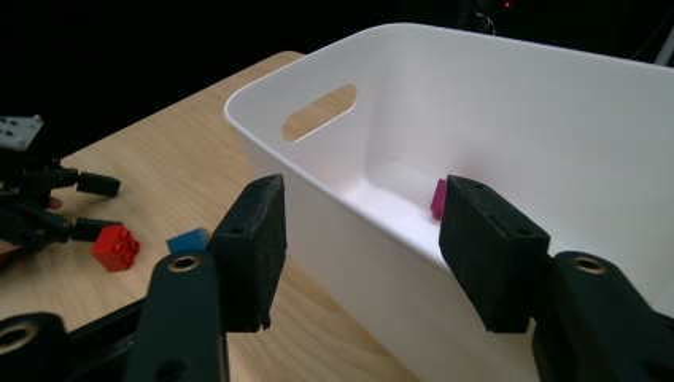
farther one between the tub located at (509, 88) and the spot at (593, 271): The tub located at (509, 88).
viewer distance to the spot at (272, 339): 26 centimetres.
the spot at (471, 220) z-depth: 9 centimetres.
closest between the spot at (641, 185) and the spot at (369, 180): The spot at (641, 185).
